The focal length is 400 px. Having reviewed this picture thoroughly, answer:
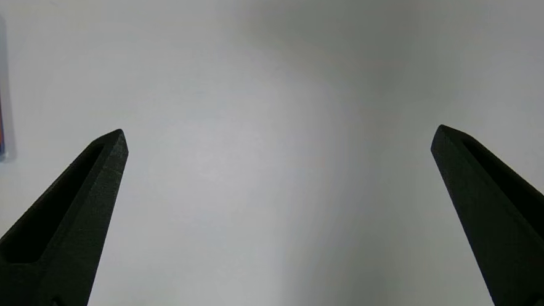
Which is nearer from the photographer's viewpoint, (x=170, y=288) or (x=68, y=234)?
(x=68, y=234)

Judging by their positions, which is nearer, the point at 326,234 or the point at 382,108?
the point at 382,108

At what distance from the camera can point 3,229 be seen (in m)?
0.332

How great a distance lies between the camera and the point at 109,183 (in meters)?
0.109

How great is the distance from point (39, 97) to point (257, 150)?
0.580 feet

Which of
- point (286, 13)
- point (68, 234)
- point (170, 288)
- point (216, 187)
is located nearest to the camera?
point (68, 234)

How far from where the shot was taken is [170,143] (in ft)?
1.027

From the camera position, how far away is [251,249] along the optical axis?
333 millimetres

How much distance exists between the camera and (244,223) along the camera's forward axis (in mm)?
327

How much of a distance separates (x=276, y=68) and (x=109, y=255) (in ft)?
0.692

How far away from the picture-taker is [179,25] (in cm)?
29.4

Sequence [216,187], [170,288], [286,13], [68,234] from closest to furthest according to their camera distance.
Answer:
1. [68,234]
2. [286,13]
3. [216,187]
4. [170,288]

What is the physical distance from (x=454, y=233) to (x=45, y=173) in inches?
13.26

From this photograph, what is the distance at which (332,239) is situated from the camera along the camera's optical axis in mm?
330

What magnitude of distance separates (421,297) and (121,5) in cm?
33.4

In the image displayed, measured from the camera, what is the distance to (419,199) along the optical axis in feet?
1.057

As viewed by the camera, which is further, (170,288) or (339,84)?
(170,288)

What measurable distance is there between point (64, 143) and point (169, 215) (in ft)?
0.335

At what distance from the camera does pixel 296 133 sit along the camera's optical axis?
31.1 cm

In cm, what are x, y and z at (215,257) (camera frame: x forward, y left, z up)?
(33.4, 4.8, -8.8)

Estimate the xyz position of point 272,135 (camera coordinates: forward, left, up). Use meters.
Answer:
(0.311, 0.000, 0.014)

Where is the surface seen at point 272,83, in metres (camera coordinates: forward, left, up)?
(0.303, 0.000, 0.052)

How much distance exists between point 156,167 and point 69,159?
7.2 centimetres
